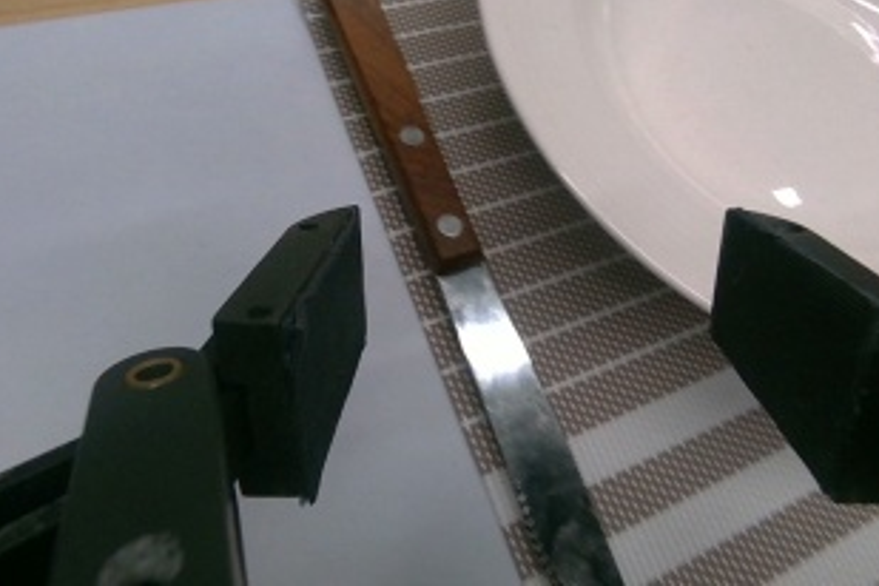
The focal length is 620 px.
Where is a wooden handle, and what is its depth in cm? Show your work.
Pixel: (399, 118)
Edges: (376, 129), (421, 111)
Span in pixels = √((421 - 376)² + (129 - 111)²) = 48 px
Real span ≈ 1.3 cm
Distance = focal length · real span / span in pixels = 620 · 1.3 / 48 = 16.8 cm
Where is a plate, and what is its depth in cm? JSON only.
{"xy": [797, 61], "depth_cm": 20.7}
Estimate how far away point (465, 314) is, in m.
0.154
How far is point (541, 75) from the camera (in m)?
0.151
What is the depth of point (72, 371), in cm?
13.6
